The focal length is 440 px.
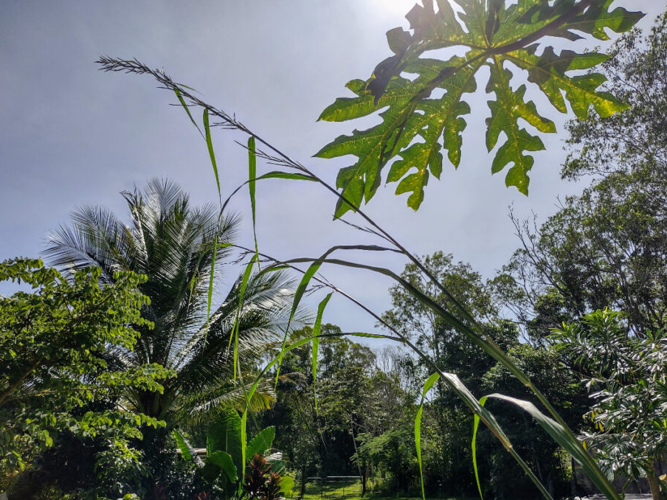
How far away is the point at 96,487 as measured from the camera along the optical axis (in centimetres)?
646

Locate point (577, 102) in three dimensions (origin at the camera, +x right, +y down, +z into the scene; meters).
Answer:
(0.61, -0.37, 1.08)

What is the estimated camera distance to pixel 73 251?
805 cm

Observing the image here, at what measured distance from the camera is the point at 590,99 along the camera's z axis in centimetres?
108

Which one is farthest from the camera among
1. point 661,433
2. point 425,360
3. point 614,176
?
point 614,176

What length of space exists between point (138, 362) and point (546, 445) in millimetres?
9815

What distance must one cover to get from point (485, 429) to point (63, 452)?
9350 millimetres

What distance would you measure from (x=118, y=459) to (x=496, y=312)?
11919mm

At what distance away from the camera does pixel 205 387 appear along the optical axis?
839 centimetres

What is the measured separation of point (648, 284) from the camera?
10635 mm

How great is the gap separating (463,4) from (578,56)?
0.30 metres

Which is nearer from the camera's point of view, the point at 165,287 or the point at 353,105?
the point at 353,105

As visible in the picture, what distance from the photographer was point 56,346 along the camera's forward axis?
434cm

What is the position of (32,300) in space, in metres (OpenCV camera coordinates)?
(-2.79, 0.47, 4.22)

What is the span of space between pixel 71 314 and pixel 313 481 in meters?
17.5

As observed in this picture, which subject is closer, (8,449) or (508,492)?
(8,449)

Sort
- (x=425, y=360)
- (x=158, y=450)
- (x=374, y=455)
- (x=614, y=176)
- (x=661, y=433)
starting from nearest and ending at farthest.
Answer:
1. (x=425, y=360)
2. (x=661, y=433)
3. (x=158, y=450)
4. (x=614, y=176)
5. (x=374, y=455)

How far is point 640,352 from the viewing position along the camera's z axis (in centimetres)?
333

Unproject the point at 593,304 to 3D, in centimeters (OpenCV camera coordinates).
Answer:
(707, 147, 1171)

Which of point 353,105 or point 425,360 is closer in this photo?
point 425,360

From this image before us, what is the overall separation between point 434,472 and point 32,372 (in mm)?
12227

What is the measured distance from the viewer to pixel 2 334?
13.5 feet

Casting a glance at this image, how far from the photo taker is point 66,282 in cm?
445
